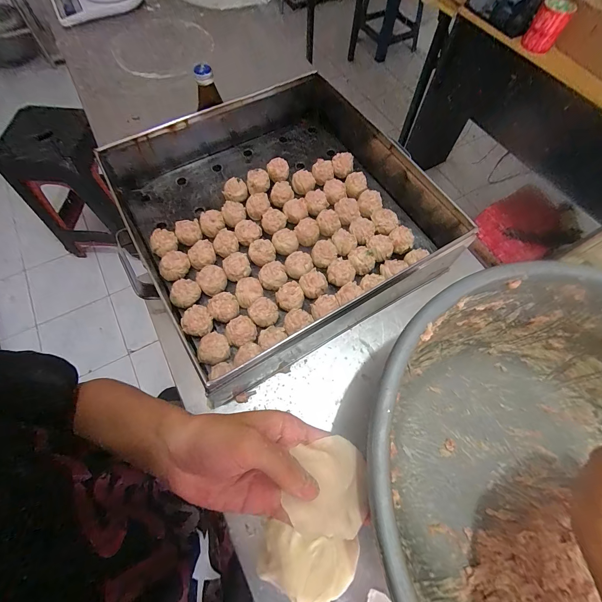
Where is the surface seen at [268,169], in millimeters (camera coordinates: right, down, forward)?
(-54, -217, 487)

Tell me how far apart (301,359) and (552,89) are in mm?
1214

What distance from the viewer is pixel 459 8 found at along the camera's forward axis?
88.6cm

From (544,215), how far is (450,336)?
111.0cm

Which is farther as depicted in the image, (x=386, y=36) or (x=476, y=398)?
(x=386, y=36)

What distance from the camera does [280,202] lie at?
0.49 meters

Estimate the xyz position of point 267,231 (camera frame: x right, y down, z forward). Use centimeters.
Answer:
(-5.2, -11.0, 46.6)

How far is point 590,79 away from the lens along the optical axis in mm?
832

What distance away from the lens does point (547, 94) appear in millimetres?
960

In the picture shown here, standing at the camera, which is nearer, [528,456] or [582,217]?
[528,456]

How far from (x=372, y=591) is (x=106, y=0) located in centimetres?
113.2

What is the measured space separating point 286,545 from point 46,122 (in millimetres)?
1211

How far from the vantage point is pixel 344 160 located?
50.0cm

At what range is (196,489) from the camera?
227 millimetres

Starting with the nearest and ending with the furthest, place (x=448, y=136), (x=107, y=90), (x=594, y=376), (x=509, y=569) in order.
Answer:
(x=509, y=569) → (x=594, y=376) → (x=107, y=90) → (x=448, y=136)

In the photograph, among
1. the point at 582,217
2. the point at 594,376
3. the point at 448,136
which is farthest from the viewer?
the point at 448,136

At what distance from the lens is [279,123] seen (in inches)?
21.31

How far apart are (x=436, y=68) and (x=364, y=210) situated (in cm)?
106.4

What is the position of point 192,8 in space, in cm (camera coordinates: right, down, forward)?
(-26.7, -72.1, 72.6)

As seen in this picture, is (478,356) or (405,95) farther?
(405,95)

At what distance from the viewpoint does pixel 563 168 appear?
1033 mm

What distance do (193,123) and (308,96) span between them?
0.693 feet

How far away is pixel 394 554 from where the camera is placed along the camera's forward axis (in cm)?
19.8
